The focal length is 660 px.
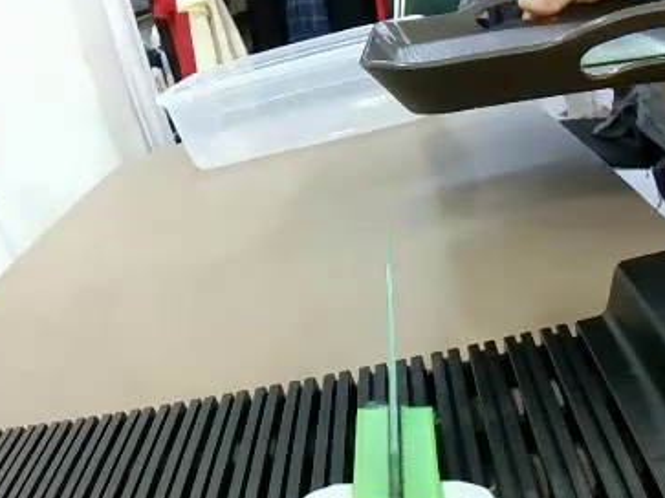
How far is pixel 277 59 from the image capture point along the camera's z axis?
88.7cm

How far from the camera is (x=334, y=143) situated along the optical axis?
750mm

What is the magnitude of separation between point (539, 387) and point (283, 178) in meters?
0.466

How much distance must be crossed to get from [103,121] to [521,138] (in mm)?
1624

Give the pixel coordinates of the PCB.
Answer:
(391,339)

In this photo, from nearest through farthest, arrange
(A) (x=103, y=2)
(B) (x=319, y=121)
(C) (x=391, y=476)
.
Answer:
(C) (x=391, y=476)
(B) (x=319, y=121)
(A) (x=103, y=2)

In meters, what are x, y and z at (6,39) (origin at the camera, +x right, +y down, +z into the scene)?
(-1.020, -0.648, 1.812)

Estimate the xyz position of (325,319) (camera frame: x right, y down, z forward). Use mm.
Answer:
(-4, 39, 368)

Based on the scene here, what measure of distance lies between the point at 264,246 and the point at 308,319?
0.144 meters

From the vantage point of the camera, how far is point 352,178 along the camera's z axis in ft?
1.986

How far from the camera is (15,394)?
1.256ft

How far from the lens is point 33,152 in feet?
6.398

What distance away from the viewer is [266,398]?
0.280 m

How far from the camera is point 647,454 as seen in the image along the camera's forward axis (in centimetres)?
18.5

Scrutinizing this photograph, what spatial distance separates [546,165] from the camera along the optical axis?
0.504 m

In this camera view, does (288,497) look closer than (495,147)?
Yes

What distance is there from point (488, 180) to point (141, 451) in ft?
1.133

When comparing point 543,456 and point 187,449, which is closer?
point 543,456
